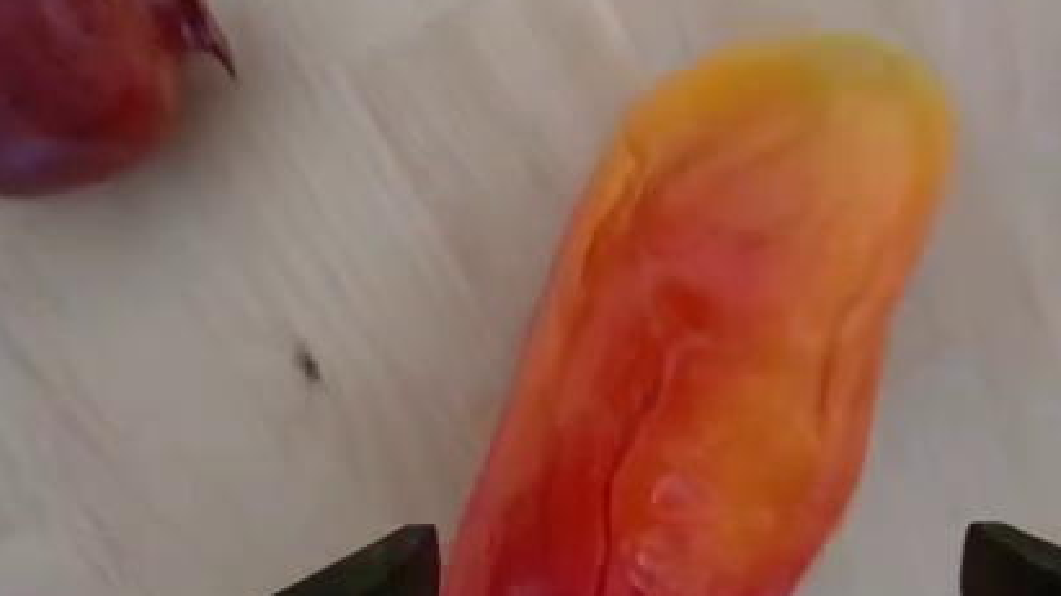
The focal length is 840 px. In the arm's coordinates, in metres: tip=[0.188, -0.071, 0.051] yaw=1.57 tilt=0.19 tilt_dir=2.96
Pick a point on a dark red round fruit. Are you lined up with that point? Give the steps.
Dark red round fruit: at (11, 63)
Going straight down, the gripper lands at: (683, 515)
Error right in the image ≈ -0.094 m
Error up in the image ≈ 0.065 m
Image right, in the arm's axes = (cos(yaw), sin(yaw)) = (cos(1.57), sin(1.57)) = (0.001, 1.000)
Image up, in the arm's axes = (-sin(yaw), cos(yaw)) = (-1.000, 0.001)
Move = error right × image right + error up × image up = -0.094 × (0.001, 1.000) + 0.065 × (-1.000, 0.001) = (-0.065, -0.094) m
Target = tip + move = (0.188, -0.071) + (-0.065, -0.094) = (0.123, -0.165) m
Length of the move = √((-0.065)² + (-0.094)²) = 0.114 m
Lined up (within 0.02 m)? 0.114 ≥ 0.02, so no
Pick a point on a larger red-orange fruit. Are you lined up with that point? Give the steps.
Larger red-orange fruit: at (690, 385)
Going straight down, the gripper lands at: (683, 515)
Error right in the image ≈ 0.001 m
Error up in the image ≈ 0.020 m
Image right, in the arm's axes = (cos(yaw), sin(yaw)) = (cos(1.57), sin(1.57)) = (0.001, 1.000)
Image up, in the arm's axes = (-sin(yaw), cos(yaw)) = (-1.000, 0.001)
Move = error right × image right + error up × image up = 0.001 × (0.001, 1.000) + 0.020 × (-1.000, 0.001) = (-0.020, 0.001) m
Target = tip + move = (0.188, -0.071) + (-0.020, 0.001) = (0.168, -0.070) m
Length of the move = √((-0.020)² + 0.001²) = 0.02002 m
Lined up (within 0.02 m)? 0.02002 ≥ 0.02, so no
